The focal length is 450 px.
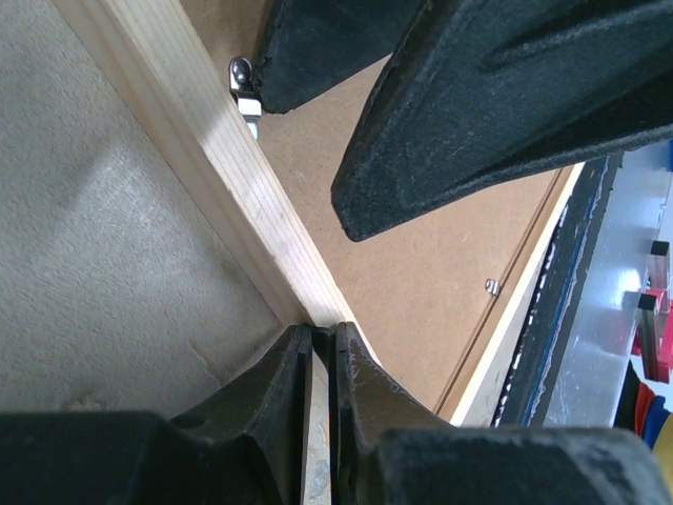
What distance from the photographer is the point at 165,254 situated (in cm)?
12.1

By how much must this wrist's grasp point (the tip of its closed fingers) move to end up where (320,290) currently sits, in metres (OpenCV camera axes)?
(0.000, -0.015, -0.010)

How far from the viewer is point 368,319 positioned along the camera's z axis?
18.0 centimetres

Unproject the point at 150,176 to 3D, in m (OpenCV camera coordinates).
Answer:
(-0.047, -0.019, 0.115)

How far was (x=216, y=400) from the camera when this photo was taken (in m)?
0.083

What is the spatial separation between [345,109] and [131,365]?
106 millimetres

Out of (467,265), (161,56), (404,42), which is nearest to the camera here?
(404,42)

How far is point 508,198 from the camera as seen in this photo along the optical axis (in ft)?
0.870

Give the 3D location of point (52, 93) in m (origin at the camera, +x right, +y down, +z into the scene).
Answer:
(-0.061, -0.034, 0.097)

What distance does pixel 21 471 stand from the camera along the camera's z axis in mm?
30

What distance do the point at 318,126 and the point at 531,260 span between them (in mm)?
185

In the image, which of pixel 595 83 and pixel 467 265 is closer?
pixel 595 83

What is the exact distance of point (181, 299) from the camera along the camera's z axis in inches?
4.97

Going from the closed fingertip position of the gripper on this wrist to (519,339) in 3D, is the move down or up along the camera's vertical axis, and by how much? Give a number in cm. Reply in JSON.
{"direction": "down", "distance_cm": 4.2}

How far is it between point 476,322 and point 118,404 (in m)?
0.190

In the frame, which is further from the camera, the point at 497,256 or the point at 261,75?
the point at 497,256

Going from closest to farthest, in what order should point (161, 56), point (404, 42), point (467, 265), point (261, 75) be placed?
1. point (404, 42)
2. point (161, 56)
3. point (261, 75)
4. point (467, 265)

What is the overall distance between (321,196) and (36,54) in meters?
0.087

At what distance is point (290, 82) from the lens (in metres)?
0.124

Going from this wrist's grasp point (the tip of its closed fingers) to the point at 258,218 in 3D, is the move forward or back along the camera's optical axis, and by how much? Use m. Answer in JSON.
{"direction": "back", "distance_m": 0.030}

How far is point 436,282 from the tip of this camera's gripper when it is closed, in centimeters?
8.6

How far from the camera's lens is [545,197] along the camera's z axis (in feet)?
0.998

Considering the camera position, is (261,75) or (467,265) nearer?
(261,75)

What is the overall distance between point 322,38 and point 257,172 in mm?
39

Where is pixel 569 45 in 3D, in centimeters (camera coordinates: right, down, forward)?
(3.6, -3.2, 6.9)

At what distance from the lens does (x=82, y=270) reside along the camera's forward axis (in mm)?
106

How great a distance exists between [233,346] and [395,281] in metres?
0.077
